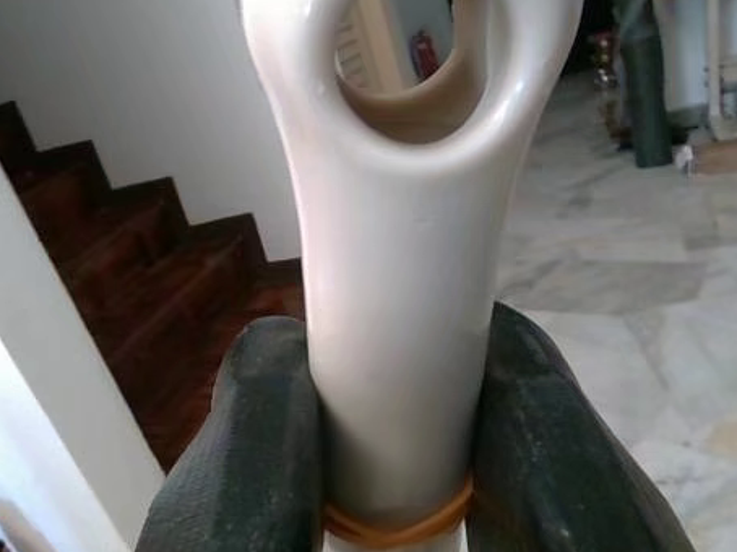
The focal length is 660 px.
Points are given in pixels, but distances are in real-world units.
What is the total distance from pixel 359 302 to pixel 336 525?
0.101 ft

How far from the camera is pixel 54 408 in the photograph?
0.936m

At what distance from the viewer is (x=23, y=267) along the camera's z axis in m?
0.907

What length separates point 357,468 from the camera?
2.99 inches

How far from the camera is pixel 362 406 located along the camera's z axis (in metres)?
0.072

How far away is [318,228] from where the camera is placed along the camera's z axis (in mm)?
64

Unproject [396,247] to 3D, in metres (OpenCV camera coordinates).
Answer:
(0.003, -0.003, 0.063)

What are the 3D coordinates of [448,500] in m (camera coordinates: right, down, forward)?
(0.010, 0.027, 0.080)

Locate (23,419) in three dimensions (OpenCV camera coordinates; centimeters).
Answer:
(-51.3, 21.3, 94.7)

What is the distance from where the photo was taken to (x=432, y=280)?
0.064m

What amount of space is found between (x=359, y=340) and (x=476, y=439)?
0.067ft

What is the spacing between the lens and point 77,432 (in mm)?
969

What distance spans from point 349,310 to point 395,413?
13mm

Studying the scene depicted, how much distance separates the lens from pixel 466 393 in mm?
74

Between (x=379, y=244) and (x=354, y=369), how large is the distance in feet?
0.049

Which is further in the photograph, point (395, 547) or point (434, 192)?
point (395, 547)

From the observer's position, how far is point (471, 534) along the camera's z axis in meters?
0.080
